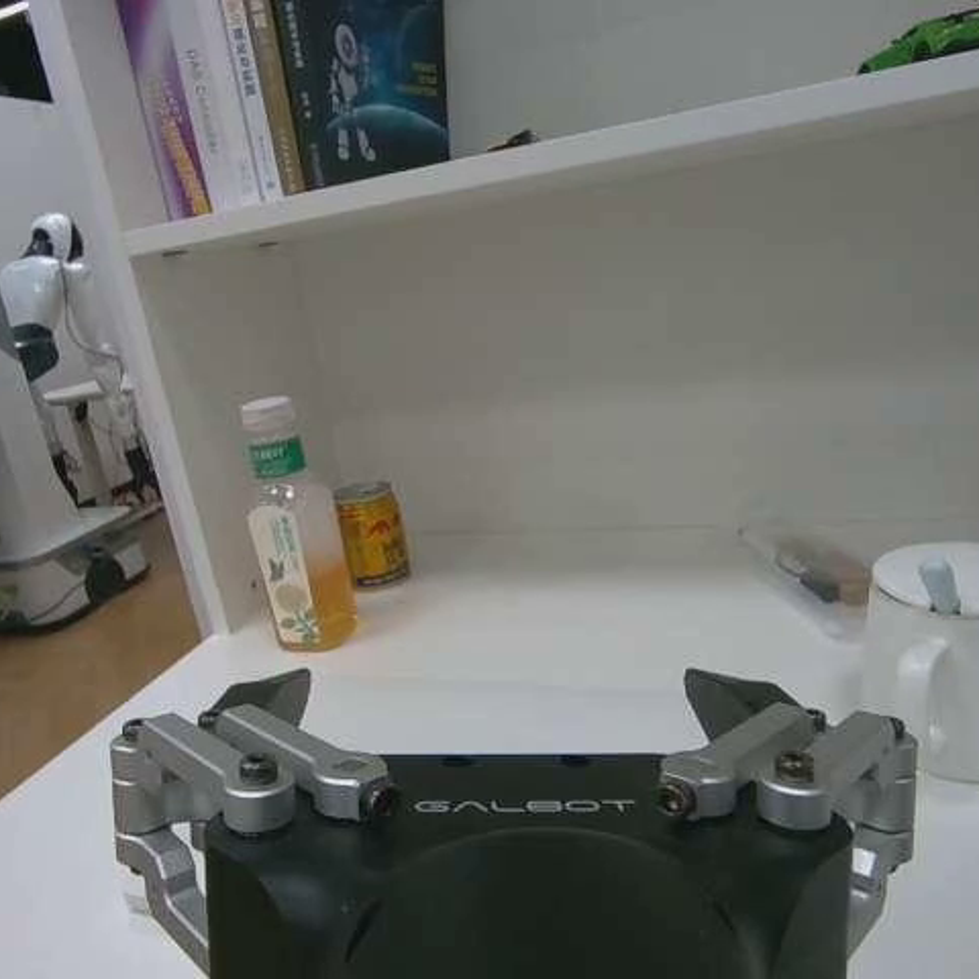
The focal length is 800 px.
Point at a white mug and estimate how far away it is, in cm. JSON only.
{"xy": [969, 657], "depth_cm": 37.3}
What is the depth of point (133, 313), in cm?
62.7
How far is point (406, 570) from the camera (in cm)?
76.7
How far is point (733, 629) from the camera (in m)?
0.578
